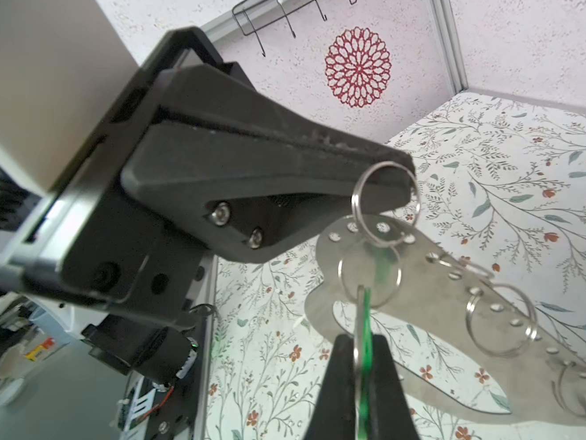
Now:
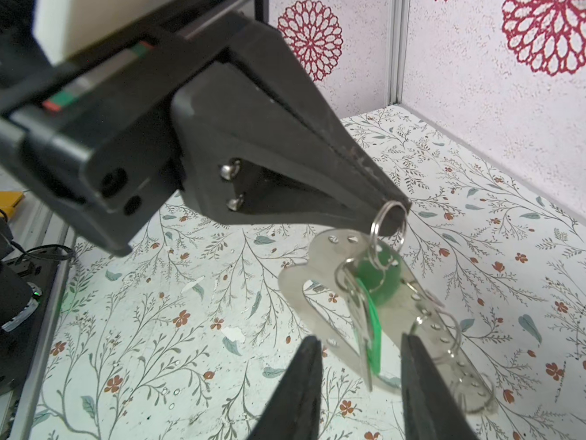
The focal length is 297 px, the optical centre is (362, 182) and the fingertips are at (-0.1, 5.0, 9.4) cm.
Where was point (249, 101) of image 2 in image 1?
[188, 144]
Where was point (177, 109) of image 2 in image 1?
[127, 187]
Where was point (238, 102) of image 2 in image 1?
[177, 151]
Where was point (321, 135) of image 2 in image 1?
[275, 137]
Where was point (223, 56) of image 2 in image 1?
[160, 117]
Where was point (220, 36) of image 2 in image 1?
[152, 99]
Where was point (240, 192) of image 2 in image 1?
[251, 228]
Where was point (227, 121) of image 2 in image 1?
[172, 174]
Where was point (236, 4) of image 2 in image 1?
[178, 63]
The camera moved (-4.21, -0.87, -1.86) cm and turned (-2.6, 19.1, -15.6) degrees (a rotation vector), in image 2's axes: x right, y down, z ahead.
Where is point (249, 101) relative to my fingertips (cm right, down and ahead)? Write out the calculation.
Same point in image 1: (188, 144)
Lens distortion: small
With the camera's turn undone = (188, 144) rotated by (2.6, -19.1, 15.6) degrees = (40, 39)
Shift in x = 40 - 249 = -209 px
Pixels from centre = 40 - 362 = -322 px
Depth = (focal length · move right - pixels from centre · move ahead) / shift = (297 · (-4.21) - (-322) · (-1.86)) / (-209) = (-1250.37 - 598.92) / (-209) = -1849.29 / (-209) = 8.8 cm
Right of the camera = (x - centre x) · depth / focal length = (249 - 362) · 8.8 / 297 = -3.3 cm
Down from the camera = (y - centre y) · depth / focal length = (101 - 182) · 8.8 / 297 = -2.4 cm
Offset = (right, down, depth) - fingertips = (-3.3, -2.4, 8.8) - (-0.1, 5.0, 9.4) = (-3.2, -7.4, -0.6) cm
Between the fingers? no
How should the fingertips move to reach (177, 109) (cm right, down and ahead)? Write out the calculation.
Same point in image 1: (127, 187)
Lens distortion: small
With the camera's turn undone = (127, 187) rotated by (2.6, -19.1, 15.6) degrees = (-90, 62)
Shift in x = -90 - 177 = -267 px
Pixels from centre = -90 - 362 = -452 px
Depth = (focal length · move right - pixels from centre · move ahead) / shift = (297 · (-4.21) - (-452) · (-1.86)) / (-267) = (-1250.37 - 840.72) / (-267) = -2091.09 / (-267) = 7.8 cm
Right of the camera = (x - centre x) · depth / focal length = (177 - 362) · 7.8 / 297 = -4.9 cm
Down from the camera = (y - centre y) · depth / focal length = (109 - 182) · 7.8 / 297 = -1.9 cm
Offset = (right, down, depth) - fingertips = (-4.9, -1.9, 7.8) - (-0.1, 5.0, 9.4) = (-4.8, -6.9, -1.6) cm
Between the fingers? no
